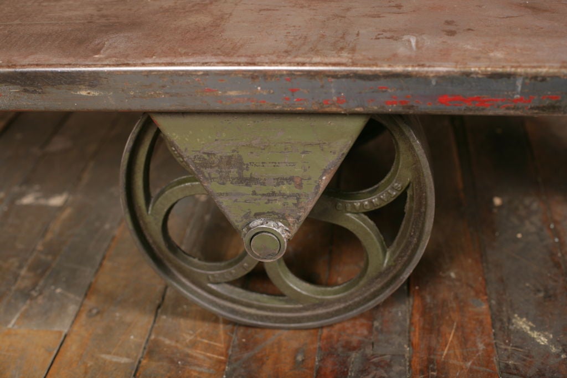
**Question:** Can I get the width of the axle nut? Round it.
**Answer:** 0.04 m

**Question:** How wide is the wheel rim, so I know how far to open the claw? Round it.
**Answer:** 0.25 m

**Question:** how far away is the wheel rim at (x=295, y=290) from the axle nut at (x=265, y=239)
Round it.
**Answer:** 0.10 m

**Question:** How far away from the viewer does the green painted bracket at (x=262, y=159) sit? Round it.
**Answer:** 0.75 m

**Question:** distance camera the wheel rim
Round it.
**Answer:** 0.86 m

